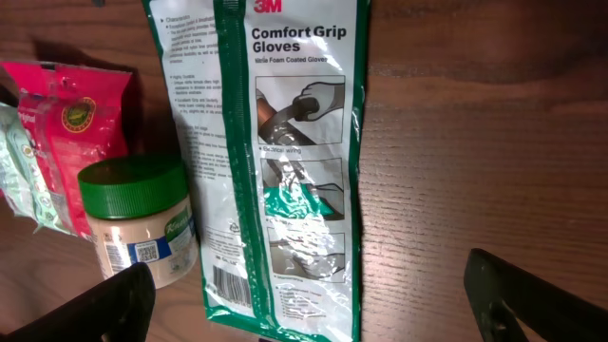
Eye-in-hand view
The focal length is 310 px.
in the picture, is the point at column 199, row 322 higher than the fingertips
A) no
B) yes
A) no
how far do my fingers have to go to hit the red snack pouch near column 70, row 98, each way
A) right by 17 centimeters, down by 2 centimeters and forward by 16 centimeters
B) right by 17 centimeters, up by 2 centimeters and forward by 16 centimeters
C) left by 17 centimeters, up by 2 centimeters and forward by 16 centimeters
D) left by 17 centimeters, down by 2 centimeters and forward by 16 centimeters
C) left by 17 centimeters, up by 2 centimeters and forward by 16 centimeters
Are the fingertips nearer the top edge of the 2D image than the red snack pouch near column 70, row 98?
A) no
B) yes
A) no
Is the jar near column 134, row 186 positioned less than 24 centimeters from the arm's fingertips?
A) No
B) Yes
B) Yes
